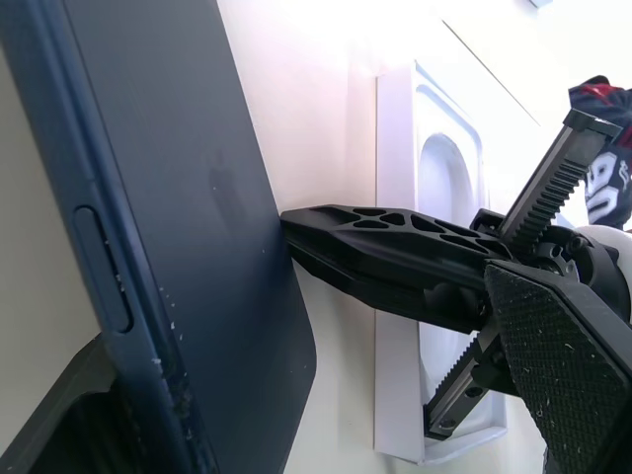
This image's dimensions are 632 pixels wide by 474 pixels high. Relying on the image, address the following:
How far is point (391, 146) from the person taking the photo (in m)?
0.189

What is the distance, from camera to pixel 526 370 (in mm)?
80

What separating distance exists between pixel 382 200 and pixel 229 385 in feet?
0.430

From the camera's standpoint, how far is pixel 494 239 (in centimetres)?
13.4

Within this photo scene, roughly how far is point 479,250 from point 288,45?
108mm

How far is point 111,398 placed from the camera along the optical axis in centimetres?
5.8

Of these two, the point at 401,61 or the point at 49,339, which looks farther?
the point at 401,61

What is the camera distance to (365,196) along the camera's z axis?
183mm

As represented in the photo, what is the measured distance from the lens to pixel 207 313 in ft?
0.231

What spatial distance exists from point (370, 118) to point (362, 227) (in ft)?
0.298

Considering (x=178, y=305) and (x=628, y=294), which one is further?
(x=628, y=294)

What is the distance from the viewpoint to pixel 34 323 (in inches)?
3.20

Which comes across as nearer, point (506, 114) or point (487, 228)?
point (487, 228)

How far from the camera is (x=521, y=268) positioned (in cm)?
8.9

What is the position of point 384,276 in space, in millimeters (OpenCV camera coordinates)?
(22, 12, 122)

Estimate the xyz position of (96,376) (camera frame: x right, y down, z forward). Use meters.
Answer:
(-0.034, 0.022, 0.061)

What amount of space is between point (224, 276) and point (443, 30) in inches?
11.17

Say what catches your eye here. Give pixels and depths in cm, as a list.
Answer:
- white box [396,357]: 16.4 cm
